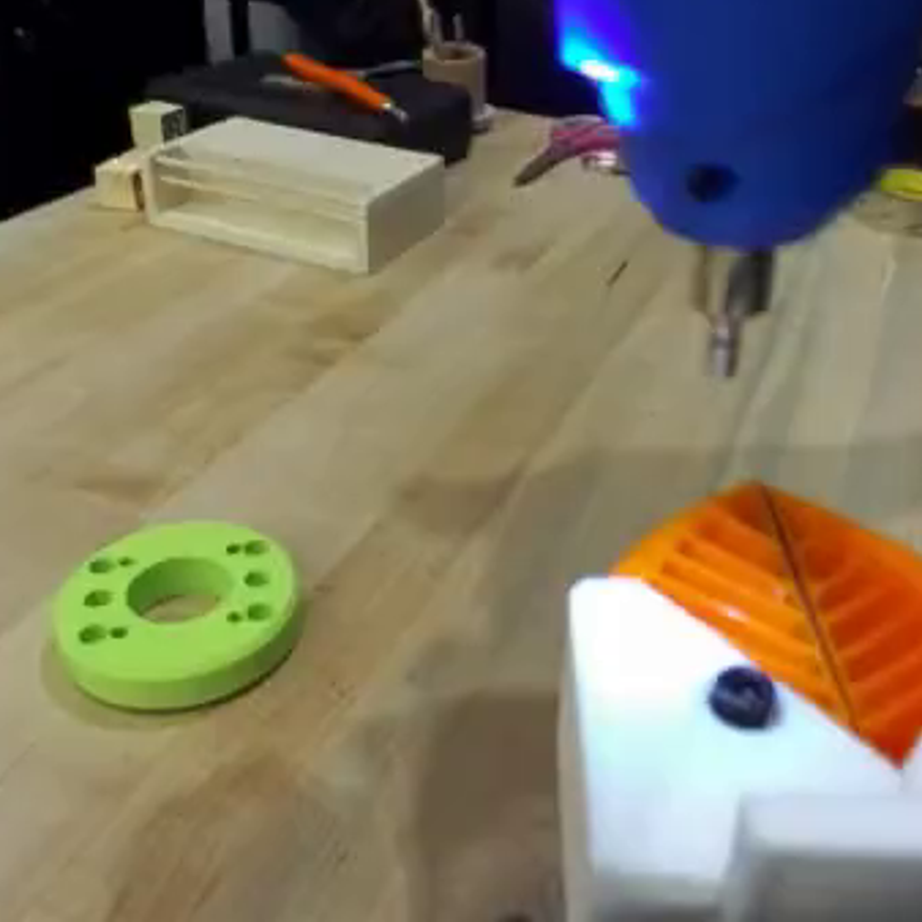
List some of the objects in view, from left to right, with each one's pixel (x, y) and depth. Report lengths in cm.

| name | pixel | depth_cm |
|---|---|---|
| small wooden block | [118, 181] | 73.2 |
| small wooden block | [154, 124] | 75.8 |
| green plastic disc | [167, 617] | 38.4 |
| orange pen | [304, 66] | 85.0 |
| wooden box | [350, 205] | 65.6 |
| black case | [437, 124] | 81.7 |
| pen cup | [462, 64] | 92.8 |
| pink scissors | [582, 135] | 93.8 |

